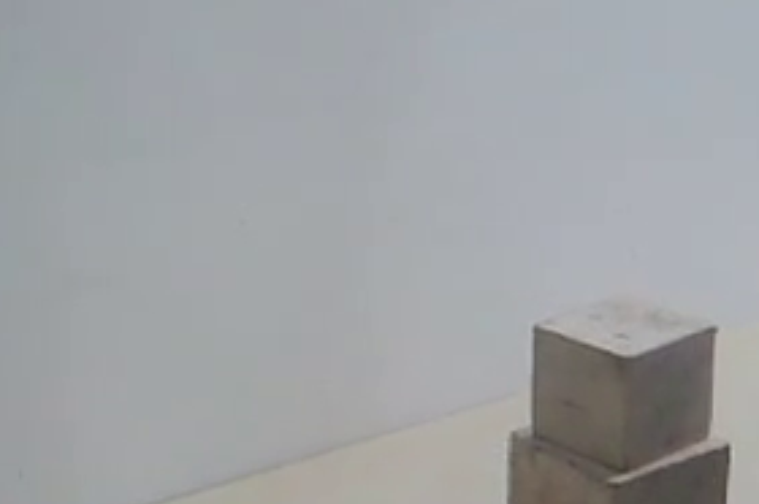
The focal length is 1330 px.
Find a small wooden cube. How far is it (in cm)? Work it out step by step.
Location: (622, 369)
Opposite edges: (532, 382), (711, 389)
Size in the image = √((711 − 532)² + (389 − 382)²) = 179 px
Real size ≈ 5.3 cm
Distance = focal length × real size / size in the image = 1330 × 5.3 / 179 = 39.4 cm
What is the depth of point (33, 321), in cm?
73.4
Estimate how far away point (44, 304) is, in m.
0.734
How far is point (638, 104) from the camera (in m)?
0.881
